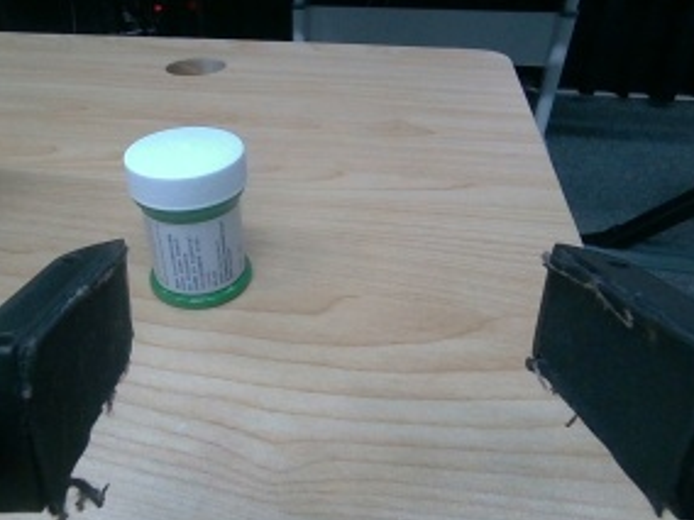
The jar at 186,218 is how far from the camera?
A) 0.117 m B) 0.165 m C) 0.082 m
B
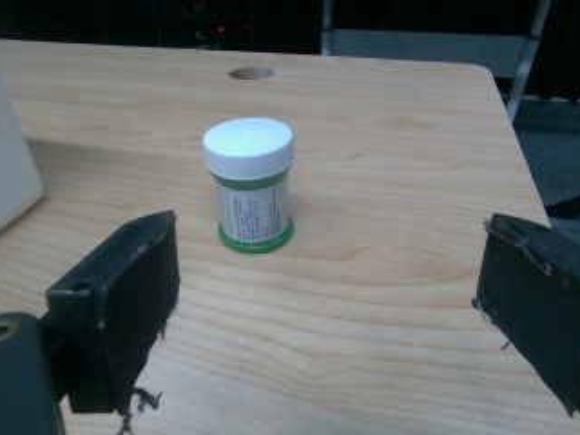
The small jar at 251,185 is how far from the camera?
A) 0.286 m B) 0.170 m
B
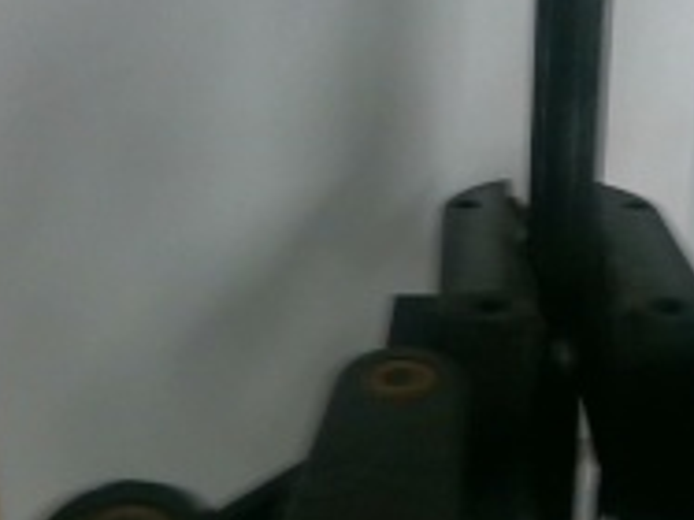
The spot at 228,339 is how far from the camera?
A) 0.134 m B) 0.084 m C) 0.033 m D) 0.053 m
A
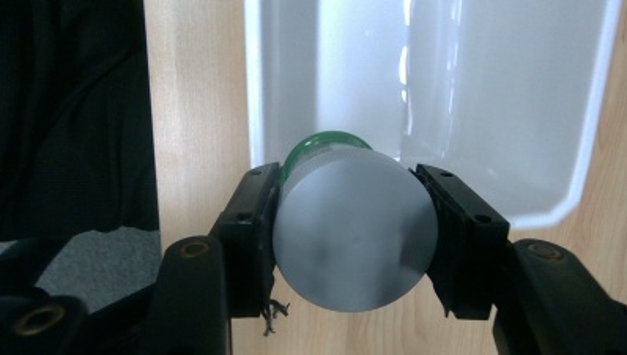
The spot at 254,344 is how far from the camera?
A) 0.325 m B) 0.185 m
A
